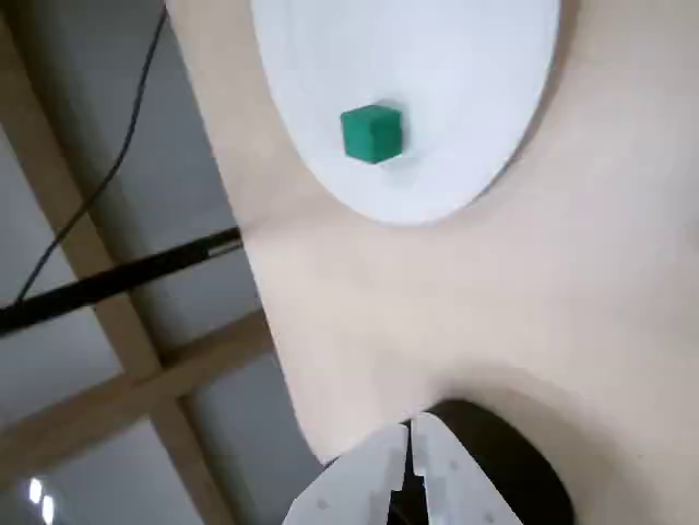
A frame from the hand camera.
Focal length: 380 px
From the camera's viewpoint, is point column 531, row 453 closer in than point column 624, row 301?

No.

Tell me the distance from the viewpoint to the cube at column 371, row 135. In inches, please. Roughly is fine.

~6 inches.

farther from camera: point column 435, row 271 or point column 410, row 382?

Point column 410, row 382.

